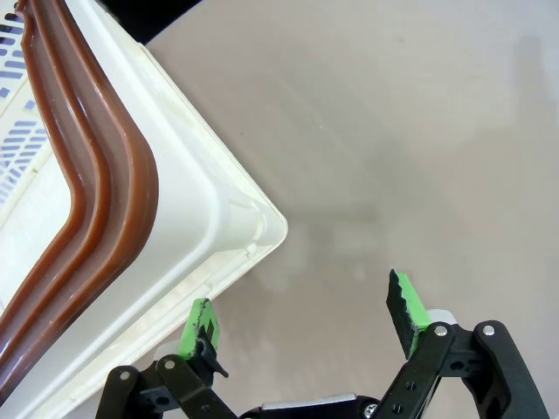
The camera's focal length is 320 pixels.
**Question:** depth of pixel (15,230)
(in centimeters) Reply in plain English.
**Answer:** 29.5 centimetres.

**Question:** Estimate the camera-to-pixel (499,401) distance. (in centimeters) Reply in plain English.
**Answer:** Looks like 6.6 centimetres.

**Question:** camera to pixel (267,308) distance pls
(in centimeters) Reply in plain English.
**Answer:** Somewhere near 24.6 centimetres.

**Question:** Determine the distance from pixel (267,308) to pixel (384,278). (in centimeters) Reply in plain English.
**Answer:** approx 9.5 centimetres

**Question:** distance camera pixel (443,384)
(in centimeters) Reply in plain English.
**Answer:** Close to 21.7 centimetres.

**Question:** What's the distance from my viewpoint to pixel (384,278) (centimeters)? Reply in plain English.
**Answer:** I'd say 23.4 centimetres.

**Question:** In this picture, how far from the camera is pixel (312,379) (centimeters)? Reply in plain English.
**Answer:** Looks like 23.6 centimetres.

